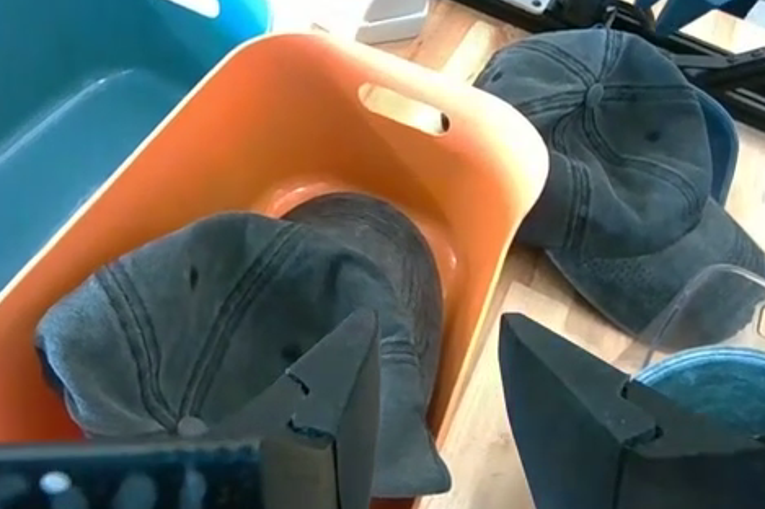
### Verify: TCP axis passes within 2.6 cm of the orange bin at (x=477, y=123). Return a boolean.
false

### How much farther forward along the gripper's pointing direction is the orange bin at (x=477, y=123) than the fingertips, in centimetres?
22.2 cm from the fingertips.

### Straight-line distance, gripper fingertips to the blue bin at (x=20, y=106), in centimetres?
41.0 cm away.

